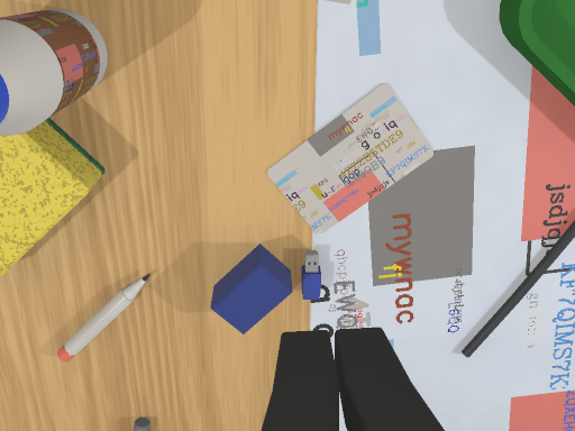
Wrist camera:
the depth at the bottle?
9in.
right shift needed to reach the block at (x=252, y=290)? Return a boolean.
False
Are the gripper and point (x=329, y=45) aligned to within 0.8in? Return a boolean.
False
Where does the bottle sit laterally compared with the fingertips?
4in left.
Estimate the distance from the fingertips to the card.
9in.
Where does point (x=459, y=107) sit, left or right, with respect to the gripper?
Right.
The pen at (x=100, y=320) sideways from the fingers: how far?
5in left.
